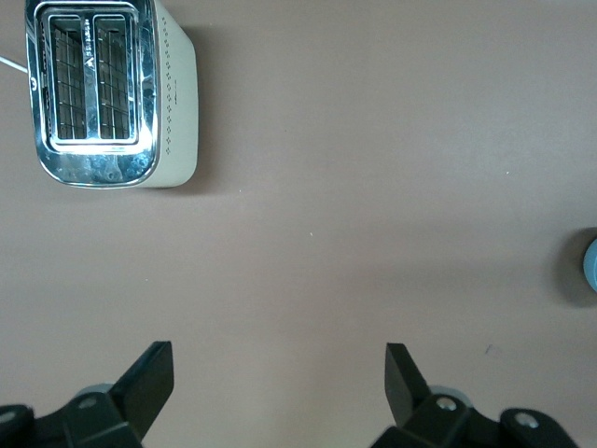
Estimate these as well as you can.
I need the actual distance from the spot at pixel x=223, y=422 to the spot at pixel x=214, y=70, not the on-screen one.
61.7 cm
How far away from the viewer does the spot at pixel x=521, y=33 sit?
57.0 cm
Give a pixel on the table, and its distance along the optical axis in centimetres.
x=280, y=353, 64.1 cm
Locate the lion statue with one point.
no lion statue in view
